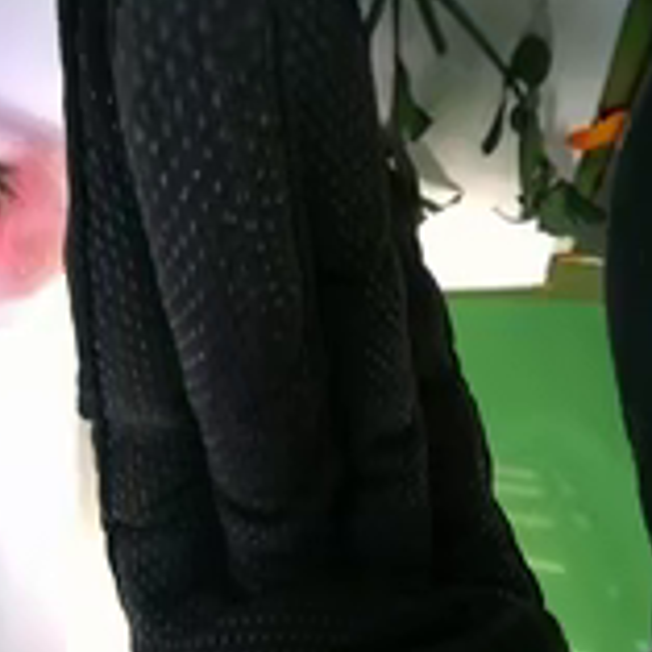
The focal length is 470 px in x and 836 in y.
<question>Quick one: the spot at pixel (x=541, y=525) or the spot at pixel (x=80, y=483), which is farther out from the camera?</question>
<answer>the spot at pixel (x=80, y=483)</answer>
<question>Quick one: the spot at pixel (x=604, y=575) or the spot at pixel (x=64, y=371), which is farther out from the camera?</question>
<answer>the spot at pixel (x=64, y=371)</answer>
<question>Quick one: the spot at pixel (x=517, y=463) or the spot at pixel (x=51, y=355), which is farther out from the camera?</question>
<answer>the spot at pixel (x=51, y=355)</answer>
<question>Camera distance of the spot at pixel (x=525, y=500)? Round it.</question>
<answer>110 cm</answer>
<question>distance from the spot at pixel (x=525, y=500) to the spot at pixel (x=517, y=463)? Round it.</question>
<answer>5 cm</answer>
